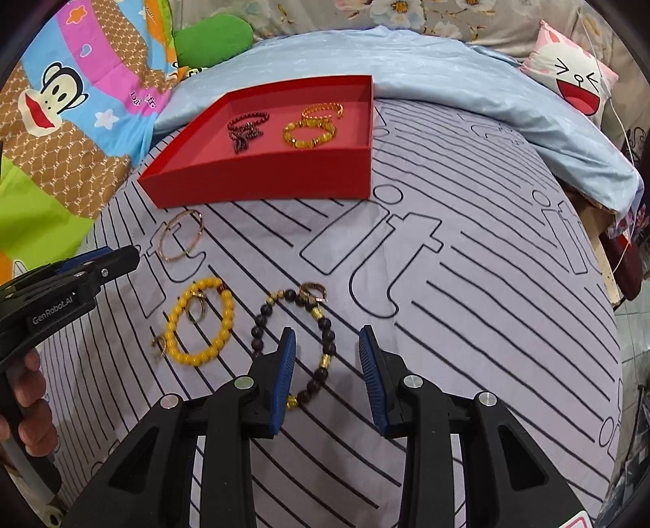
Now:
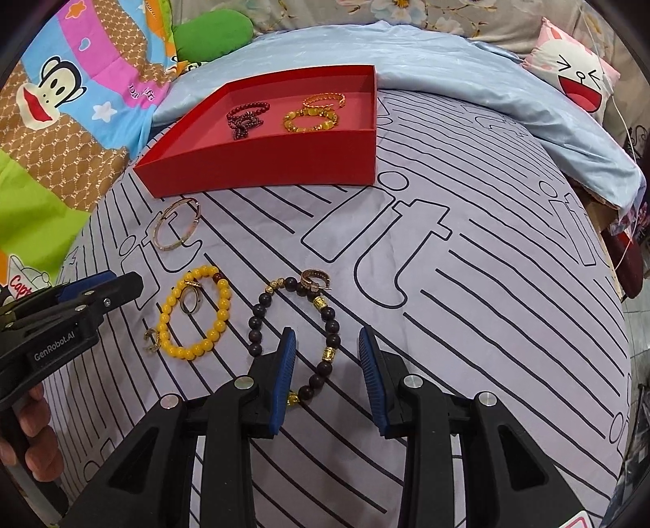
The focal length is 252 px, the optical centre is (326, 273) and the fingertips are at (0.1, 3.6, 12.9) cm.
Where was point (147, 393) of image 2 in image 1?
[154, 397]
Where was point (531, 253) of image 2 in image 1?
[521, 264]
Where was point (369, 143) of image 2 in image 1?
[365, 160]
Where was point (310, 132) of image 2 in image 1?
[308, 147]
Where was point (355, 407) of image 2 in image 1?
[350, 410]
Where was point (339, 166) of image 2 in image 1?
[336, 181]
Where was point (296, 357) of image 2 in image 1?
[295, 360]
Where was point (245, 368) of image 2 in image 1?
[246, 369]
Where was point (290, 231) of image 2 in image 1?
[289, 245]
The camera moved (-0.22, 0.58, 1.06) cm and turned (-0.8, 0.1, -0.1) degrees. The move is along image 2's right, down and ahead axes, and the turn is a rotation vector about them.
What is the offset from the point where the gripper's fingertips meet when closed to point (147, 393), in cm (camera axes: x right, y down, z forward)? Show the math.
In image 1: (154, 397)
Lens distortion: too large to triangulate
Depth by eye ~ 12.6 cm
Right of the camera ~ -12.3 cm
Down from the camera ~ 8.3 cm
From the fingertips = (right, down, depth) - fingertips = (-12.3, 8.3, 12.6) - (0.1, 3.6, 12.9) = (-12.4, 4.7, -0.3) cm
Would the fingertips close on that exact spot? no
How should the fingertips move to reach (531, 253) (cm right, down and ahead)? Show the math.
In image 1: (521, 264)
Lens distortion: too large to triangulate
Depth by eye ~ 14.2 cm
Right of the camera ~ 15.3 cm
Down from the camera ~ -1.5 cm
From the fingertips = (right, down, depth) - fingertips = (15.3, -1.5, 14.2) - (0.1, 3.6, 12.9) = (15.2, -5.1, 1.3) cm
Would the fingertips close on that exact spot? no
